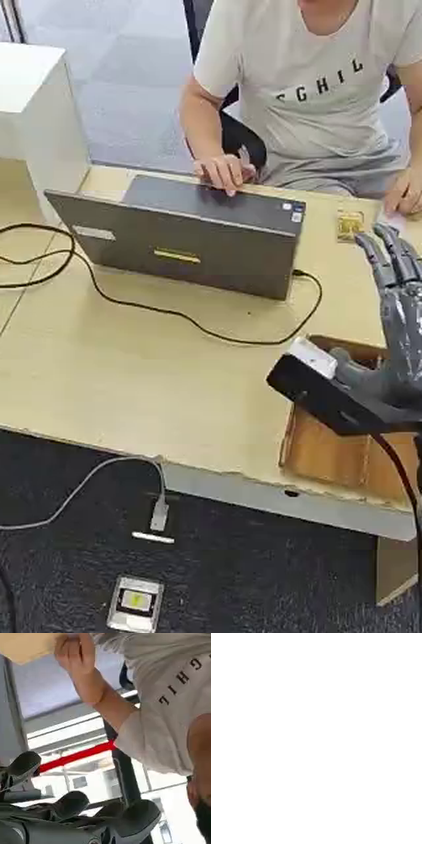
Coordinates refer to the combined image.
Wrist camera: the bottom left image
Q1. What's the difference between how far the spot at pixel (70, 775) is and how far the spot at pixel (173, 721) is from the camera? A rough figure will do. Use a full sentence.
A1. With the spot at pixel (173, 721) set to zero depth, the spot at pixel (70, 775) sits at 3237 mm.

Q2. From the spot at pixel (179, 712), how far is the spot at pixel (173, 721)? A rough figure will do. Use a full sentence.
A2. The direct distance between the spot at pixel (179, 712) and the spot at pixel (173, 721) works out to 29 mm.

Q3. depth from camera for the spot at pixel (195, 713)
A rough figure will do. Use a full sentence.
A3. The depth of the spot at pixel (195, 713) is 888 mm.

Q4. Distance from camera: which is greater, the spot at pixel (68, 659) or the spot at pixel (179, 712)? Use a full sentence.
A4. Of the spot at pixel (68, 659) and the spot at pixel (179, 712), the one sitting further away is the spot at pixel (179, 712).

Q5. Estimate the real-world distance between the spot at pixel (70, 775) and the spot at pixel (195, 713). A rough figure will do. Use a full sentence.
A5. Going straight from the spot at pixel (70, 775) to the spot at pixel (195, 713) covers 3378 mm.

